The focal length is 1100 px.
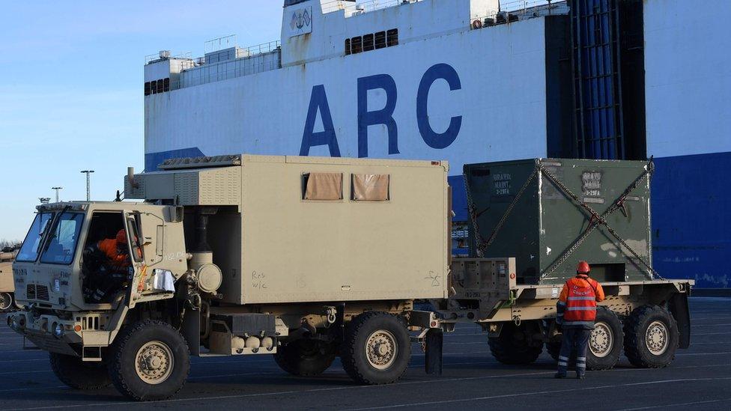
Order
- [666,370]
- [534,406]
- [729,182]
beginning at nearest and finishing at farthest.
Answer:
1. [534,406]
2. [666,370]
3. [729,182]

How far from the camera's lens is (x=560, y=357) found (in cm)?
1541

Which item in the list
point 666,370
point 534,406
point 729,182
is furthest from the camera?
point 729,182

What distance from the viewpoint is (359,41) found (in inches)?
2466

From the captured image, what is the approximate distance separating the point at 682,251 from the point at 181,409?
35.8 metres

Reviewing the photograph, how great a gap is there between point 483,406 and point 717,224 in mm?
33744

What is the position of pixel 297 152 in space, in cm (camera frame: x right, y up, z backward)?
(-407, 319, -6588)

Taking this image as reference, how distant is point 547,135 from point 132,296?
1570 inches

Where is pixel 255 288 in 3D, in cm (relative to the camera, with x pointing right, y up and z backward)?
(-139, -104, -1376)

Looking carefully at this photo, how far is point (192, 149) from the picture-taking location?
76.0m

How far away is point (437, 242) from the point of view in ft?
50.2

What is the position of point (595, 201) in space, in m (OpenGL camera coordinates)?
(3.64, 0.07, -17.36)

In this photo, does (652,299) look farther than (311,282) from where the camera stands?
Yes

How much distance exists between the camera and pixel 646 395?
13289mm

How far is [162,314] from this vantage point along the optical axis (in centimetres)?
1389

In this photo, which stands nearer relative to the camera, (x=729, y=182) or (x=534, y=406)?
(x=534, y=406)

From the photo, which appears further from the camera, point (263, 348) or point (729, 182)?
point (729, 182)

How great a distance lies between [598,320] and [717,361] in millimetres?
2559

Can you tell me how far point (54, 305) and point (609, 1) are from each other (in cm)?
3892

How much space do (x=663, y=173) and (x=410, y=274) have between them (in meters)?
33.3

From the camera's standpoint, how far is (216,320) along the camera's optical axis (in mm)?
14000

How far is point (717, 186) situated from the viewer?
4394 cm

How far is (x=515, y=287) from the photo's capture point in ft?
52.1
